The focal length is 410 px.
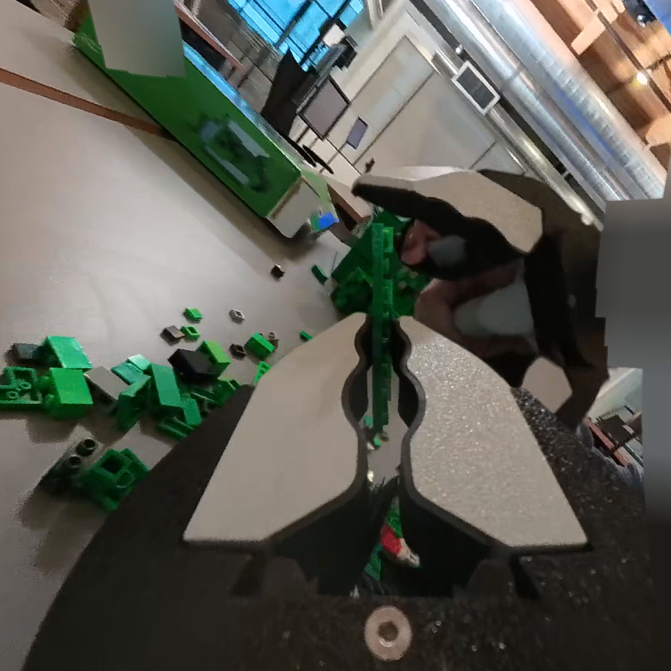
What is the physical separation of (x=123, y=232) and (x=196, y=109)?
29.6 centimetres

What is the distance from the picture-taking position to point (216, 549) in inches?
2.52

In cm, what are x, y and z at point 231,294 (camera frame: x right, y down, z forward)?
(-7.3, -3.0, 31.5)

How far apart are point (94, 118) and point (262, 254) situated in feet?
0.56

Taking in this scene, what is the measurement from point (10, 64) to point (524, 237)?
391mm

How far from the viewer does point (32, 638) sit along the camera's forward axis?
4.07 inches

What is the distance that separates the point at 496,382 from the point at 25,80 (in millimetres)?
411

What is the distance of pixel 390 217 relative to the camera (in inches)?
18.93

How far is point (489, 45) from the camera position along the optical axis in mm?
4656

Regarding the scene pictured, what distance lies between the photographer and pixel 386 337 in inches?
4.96

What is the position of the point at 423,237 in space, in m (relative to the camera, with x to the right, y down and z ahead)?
(0.044, -0.046, 0.193)

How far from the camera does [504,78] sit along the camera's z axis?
4.76 meters

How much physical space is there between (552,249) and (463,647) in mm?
181

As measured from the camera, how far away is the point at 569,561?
2.22 inches

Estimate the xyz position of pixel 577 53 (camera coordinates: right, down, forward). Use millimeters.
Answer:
(2529, -2912, 4051)

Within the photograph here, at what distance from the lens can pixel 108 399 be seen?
16.5cm

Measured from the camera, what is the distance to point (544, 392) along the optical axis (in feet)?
0.55
